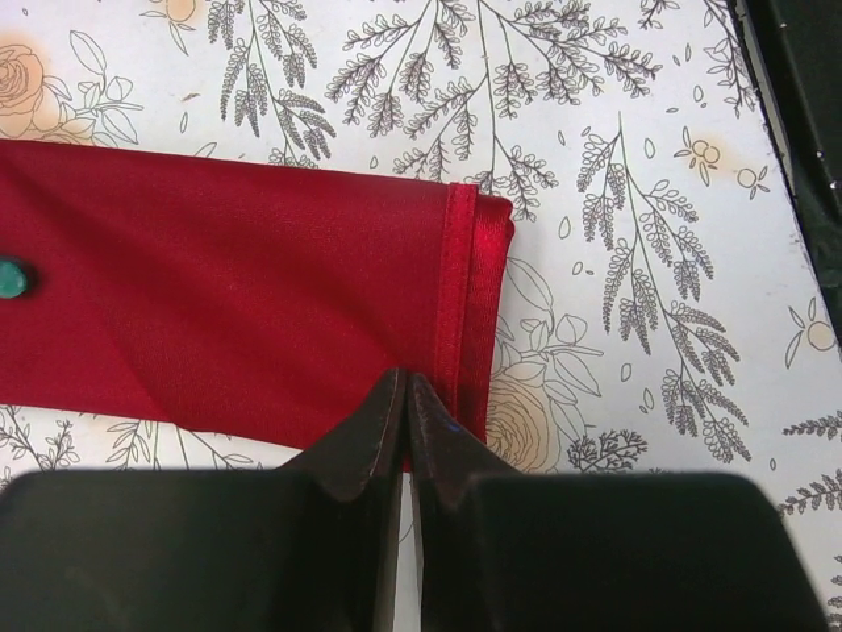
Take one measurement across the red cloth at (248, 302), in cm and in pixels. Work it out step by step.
True span ≈ 14.4 cm
Edges: (39, 281), (493, 327)
Span in pixels = sqrt((493 - 39)^2 + (327 - 281)^2) = 456 px
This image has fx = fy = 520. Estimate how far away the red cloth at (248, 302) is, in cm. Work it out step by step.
Distance from the camera = focal length * true span / span in pixels = 520 * 14.4 / 456 = 16.4 cm
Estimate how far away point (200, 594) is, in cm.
2.9
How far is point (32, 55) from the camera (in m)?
0.181
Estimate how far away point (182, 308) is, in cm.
15.5
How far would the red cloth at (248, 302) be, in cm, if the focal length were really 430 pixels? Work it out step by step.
Distance from the camera = focal length * true span / span in pixels = 430 * 14.4 / 456 = 13.6 cm
